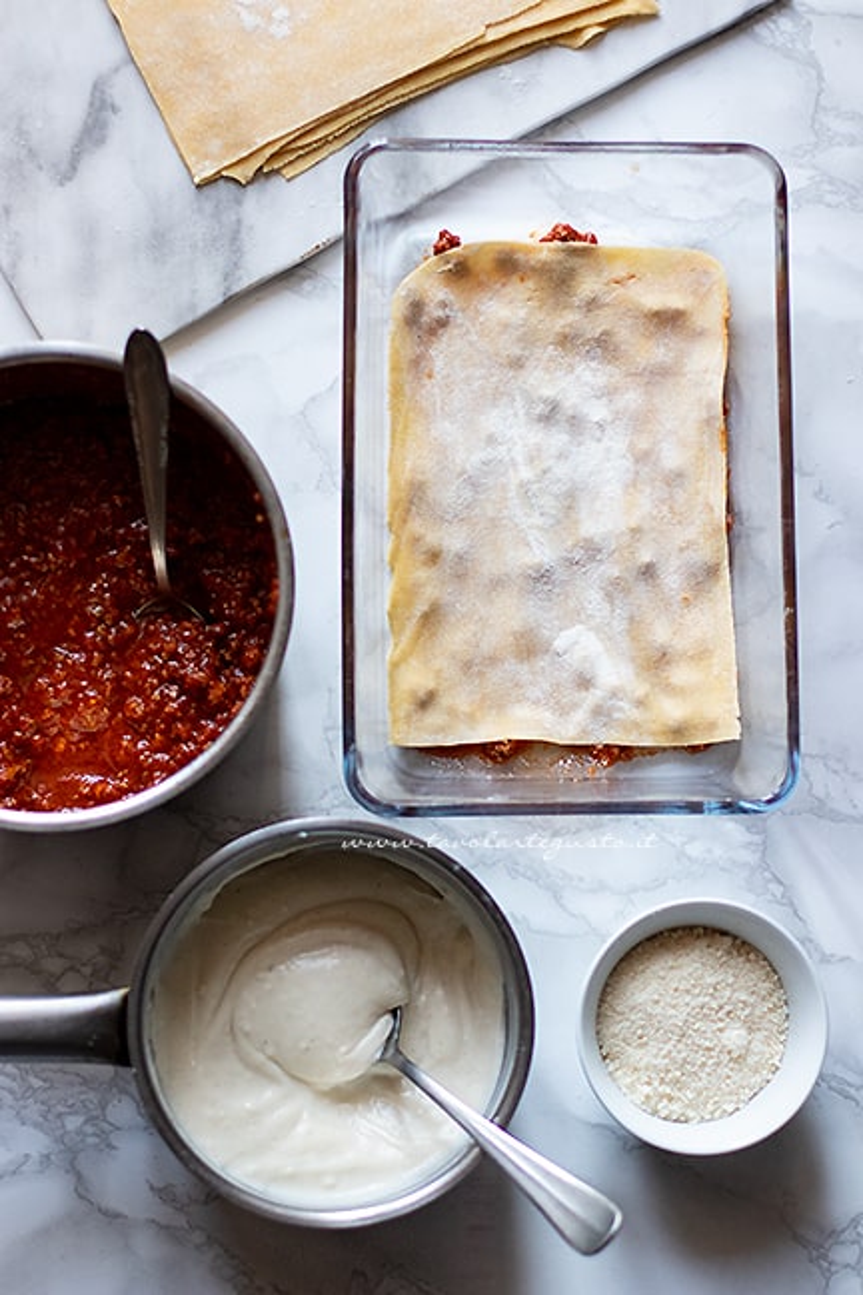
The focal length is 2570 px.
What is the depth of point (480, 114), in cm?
125.7
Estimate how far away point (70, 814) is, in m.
1.140
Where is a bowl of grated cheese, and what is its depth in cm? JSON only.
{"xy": [702, 1026], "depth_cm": 120.4}
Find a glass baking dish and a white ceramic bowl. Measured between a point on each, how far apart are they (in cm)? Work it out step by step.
Glass baking dish: pixel (758, 452), depth ≈ 122.5 cm
White ceramic bowl: pixel (796, 1044), depth ≈ 120.0 cm
Offset across the image ≈ 27.9 cm
Depth offset = 122.5 - 120.0 = 2.5 cm
Total distance = √(offset across the image² + depth offset²) = √(27.9² + 2.5²) = 28.0 cm
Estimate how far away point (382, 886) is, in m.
1.189
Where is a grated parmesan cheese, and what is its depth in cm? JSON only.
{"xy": [692, 1024], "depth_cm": 120.4}
